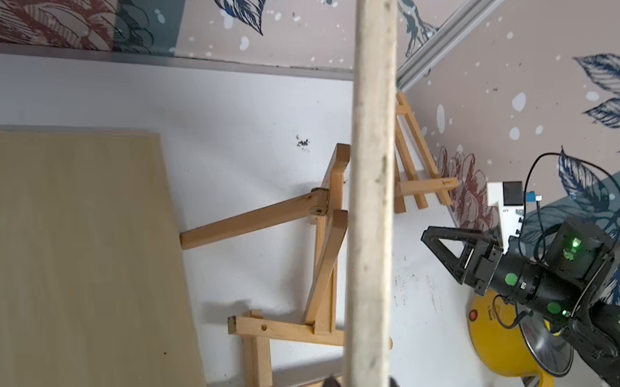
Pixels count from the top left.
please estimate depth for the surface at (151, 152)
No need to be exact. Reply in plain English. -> The camera is separated from the surface at (151, 152) by 52 cm.
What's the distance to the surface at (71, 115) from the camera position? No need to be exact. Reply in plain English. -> The distance between the lens and the surface at (71, 115) is 51 cm.
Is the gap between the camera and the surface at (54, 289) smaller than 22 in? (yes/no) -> Yes
